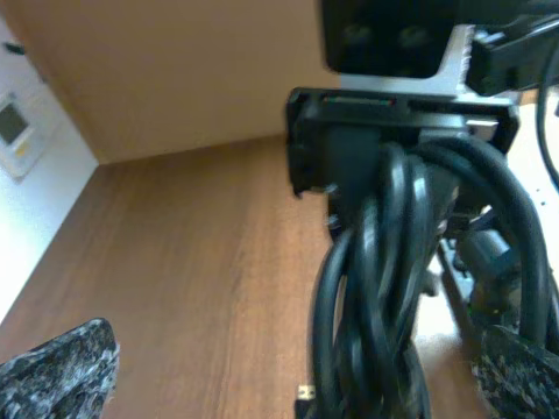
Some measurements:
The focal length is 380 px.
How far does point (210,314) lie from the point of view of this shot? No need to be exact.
Point (210,314) sits about 59 cm away.

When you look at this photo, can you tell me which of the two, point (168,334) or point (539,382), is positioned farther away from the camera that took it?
Point (168,334), I'd say.

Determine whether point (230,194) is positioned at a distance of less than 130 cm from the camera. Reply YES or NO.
YES

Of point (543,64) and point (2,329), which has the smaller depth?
point (543,64)

